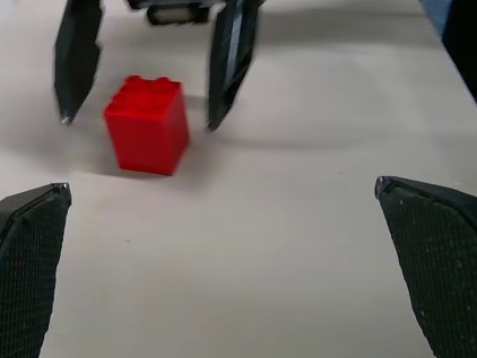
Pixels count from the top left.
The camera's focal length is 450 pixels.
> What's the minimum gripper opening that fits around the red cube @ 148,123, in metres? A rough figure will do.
Approx. 0.04 metres.
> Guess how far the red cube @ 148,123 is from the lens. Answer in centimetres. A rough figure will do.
Approx. 21 centimetres.
